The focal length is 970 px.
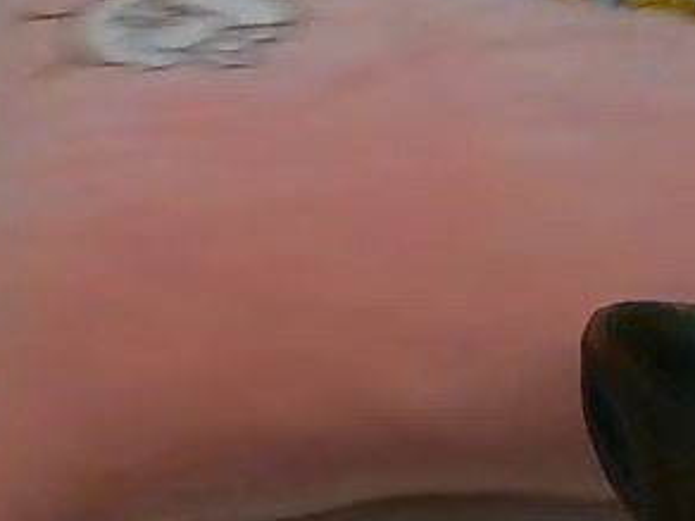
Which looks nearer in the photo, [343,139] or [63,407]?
[63,407]

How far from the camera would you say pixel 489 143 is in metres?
0.318

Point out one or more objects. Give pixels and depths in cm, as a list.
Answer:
- pillow (439, 303): 27.6 cm

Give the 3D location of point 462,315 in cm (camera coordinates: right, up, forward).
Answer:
(3.0, -1.5, 27.6)

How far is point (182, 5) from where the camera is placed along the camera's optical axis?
36.5 cm

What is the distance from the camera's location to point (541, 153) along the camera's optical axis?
0.319m

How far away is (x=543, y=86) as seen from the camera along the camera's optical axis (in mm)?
348

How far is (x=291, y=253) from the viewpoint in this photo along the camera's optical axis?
0.902ft

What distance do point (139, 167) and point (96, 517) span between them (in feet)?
0.344

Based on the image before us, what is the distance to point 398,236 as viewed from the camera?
11.21 inches

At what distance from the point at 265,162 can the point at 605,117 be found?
0.398 feet

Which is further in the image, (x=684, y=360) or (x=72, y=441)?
(x=72, y=441)

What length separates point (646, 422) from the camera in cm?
9.7

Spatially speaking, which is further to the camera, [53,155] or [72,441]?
[53,155]

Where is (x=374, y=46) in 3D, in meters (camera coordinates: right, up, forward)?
(0.009, 0.076, 0.353)

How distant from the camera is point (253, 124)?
310mm

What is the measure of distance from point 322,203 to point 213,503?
0.091 m

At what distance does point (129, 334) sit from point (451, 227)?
98mm
